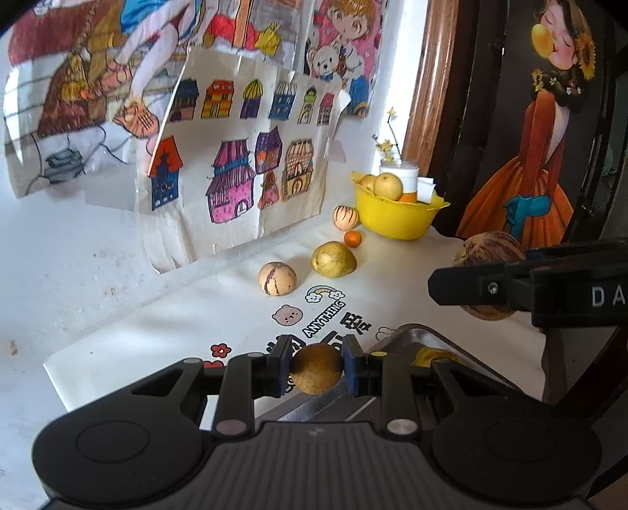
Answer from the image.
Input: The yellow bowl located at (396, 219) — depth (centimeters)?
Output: approximately 54.2 centimetres
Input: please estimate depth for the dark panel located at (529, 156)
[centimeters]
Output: approximately 75.8 centimetres
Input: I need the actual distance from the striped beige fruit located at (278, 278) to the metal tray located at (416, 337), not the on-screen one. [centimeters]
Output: approximately 19.4 centimetres
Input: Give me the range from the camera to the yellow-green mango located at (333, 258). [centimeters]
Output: approximately 41.5 centimetres
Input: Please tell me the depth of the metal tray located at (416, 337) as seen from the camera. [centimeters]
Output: approximately 35.1 centimetres
